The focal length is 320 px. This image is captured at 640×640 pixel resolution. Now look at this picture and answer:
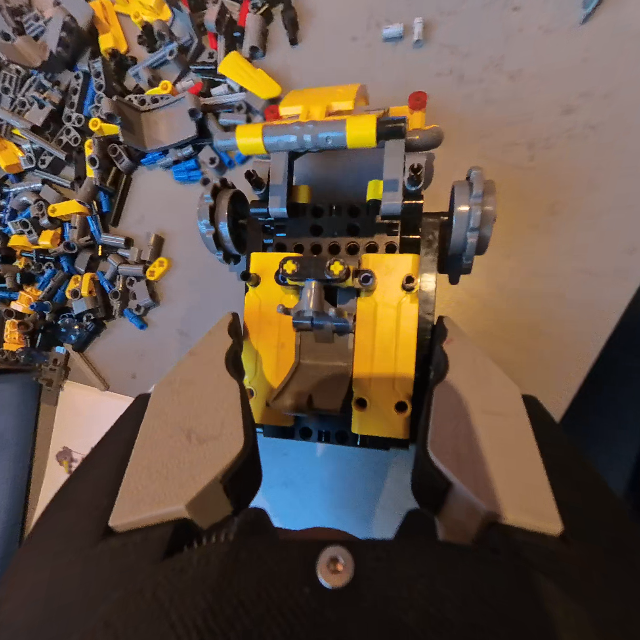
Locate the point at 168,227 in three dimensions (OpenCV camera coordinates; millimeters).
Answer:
(-88, -53, 198)

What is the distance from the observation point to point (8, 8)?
0.731ft

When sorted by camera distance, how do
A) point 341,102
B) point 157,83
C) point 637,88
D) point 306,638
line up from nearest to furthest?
1. point 306,638
2. point 341,102
3. point 637,88
4. point 157,83

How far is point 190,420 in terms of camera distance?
80 millimetres

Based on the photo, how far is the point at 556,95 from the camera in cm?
15.3

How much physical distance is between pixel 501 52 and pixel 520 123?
0.04 m

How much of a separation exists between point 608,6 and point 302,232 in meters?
0.18

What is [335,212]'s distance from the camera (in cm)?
13.5

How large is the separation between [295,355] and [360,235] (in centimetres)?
5.5

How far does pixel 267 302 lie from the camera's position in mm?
136

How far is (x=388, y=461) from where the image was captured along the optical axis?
6.21 inches

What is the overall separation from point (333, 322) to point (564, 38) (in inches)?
6.92

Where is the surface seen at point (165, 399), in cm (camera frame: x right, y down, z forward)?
(-4.1, 2.2, 8.7)

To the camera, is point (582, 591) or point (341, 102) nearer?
point (582, 591)

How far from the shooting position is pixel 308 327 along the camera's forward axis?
0.413 ft

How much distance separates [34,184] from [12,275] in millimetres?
57

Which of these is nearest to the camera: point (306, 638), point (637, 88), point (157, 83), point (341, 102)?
point (306, 638)

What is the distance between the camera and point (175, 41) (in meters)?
0.19

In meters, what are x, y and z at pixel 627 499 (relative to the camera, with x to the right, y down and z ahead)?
(0.224, 0.131, 0.210)

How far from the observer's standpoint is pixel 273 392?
0.414 ft

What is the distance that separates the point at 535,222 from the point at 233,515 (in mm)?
173

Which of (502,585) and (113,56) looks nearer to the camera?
(502,585)

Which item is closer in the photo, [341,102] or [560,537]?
[560,537]
